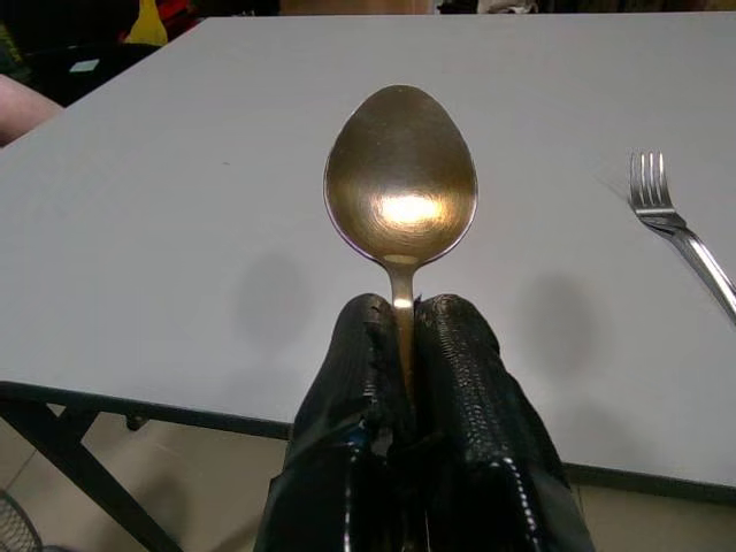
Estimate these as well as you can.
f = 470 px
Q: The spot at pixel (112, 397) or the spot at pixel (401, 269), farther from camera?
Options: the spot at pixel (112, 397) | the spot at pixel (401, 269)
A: the spot at pixel (112, 397)
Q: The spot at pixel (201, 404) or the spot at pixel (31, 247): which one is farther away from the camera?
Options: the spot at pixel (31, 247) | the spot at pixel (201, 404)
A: the spot at pixel (31, 247)
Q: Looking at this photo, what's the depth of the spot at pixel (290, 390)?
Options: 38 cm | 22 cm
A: 22 cm
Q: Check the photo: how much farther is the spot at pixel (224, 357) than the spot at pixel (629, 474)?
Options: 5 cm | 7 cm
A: 5 cm
